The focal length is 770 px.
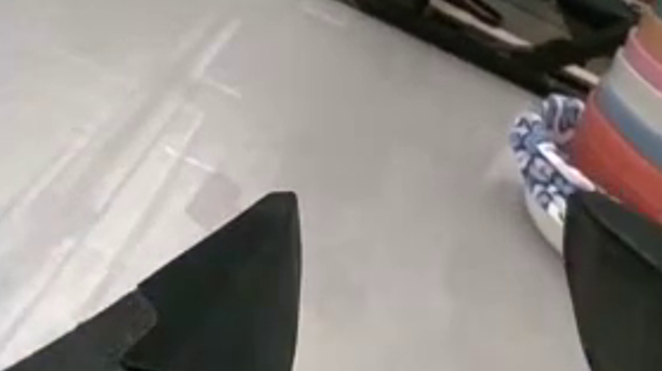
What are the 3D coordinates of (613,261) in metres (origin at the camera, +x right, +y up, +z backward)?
(0.033, -0.009, -0.089)

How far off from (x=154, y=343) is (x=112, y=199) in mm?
291

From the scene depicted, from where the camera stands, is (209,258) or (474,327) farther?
(474,327)

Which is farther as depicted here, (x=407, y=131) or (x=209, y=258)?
(x=407, y=131)

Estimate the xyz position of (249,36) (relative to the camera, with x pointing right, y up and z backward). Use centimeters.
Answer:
(-6.0, 11.0, -55.8)

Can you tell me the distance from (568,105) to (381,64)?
161mm

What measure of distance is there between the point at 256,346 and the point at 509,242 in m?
0.406

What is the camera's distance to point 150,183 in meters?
0.366

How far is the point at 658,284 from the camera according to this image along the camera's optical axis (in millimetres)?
79

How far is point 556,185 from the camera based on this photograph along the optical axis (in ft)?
1.587

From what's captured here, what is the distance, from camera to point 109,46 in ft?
1.492

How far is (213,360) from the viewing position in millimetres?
69

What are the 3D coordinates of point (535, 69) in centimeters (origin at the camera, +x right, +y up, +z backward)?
(20.9, 11.8, -76.6)

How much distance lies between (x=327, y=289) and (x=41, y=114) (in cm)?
16.0

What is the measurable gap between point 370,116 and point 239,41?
108mm

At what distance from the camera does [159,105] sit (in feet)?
1.389

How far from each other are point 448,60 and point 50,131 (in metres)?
0.441

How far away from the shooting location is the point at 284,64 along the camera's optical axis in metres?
0.546

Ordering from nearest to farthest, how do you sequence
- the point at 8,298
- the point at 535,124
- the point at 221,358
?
the point at 221,358 → the point at 8,298 → the point at 535,124

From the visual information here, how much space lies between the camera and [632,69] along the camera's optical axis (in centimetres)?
47.4

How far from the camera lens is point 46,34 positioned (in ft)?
1.416

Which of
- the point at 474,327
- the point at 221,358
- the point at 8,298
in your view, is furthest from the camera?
the point at 474,327

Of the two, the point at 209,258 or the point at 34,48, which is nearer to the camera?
the point at 209,258
